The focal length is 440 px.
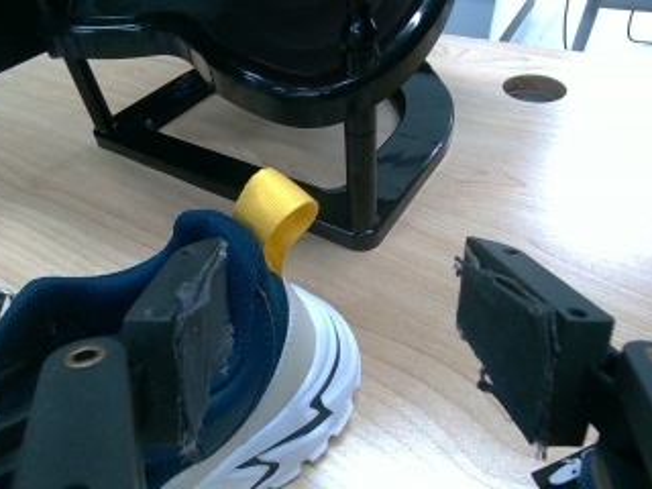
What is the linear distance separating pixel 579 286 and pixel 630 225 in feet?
0.20

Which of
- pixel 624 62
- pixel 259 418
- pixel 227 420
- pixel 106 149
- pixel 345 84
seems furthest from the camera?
pixel 624 62

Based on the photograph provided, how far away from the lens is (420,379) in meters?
0.21

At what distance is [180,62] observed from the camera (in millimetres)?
474

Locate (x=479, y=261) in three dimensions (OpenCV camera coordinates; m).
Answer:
(0.032, 0.004, 0.096)

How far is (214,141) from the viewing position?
35.9cm

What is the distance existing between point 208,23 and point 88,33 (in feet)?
0.29

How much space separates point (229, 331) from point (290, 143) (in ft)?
0.87

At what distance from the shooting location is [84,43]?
0.27 metres

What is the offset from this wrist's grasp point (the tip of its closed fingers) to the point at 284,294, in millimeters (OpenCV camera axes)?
(-17, 10, 36)

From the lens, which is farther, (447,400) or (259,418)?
(447,400)

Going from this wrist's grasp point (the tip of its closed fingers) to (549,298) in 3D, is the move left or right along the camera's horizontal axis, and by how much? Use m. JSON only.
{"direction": "right", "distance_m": 0.034}

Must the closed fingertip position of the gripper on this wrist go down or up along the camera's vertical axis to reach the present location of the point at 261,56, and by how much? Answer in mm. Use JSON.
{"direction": "up", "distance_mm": 98}

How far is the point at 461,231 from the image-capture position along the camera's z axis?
0.890 ft

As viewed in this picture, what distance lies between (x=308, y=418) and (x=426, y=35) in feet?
0.56

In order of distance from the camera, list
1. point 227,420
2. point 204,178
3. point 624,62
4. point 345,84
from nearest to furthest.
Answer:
point 227,420 < point 345,84 < point 204,178 < point 624,62

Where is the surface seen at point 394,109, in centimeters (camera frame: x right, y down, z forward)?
(5.6, -11.2, 37.0)

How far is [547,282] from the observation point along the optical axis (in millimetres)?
82

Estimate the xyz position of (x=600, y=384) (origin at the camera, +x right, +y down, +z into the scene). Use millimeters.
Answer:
(42, 21, 69)

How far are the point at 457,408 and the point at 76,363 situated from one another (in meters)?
0.17

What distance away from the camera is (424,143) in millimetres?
314

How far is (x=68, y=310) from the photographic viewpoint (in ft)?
0.42

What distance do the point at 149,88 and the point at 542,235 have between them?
381mm

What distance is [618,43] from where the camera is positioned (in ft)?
5.74

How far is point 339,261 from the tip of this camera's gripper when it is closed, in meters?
0.15

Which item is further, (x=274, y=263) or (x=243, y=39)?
(x=243, y=39)

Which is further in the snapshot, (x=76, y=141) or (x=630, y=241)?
(x=76, y=141)
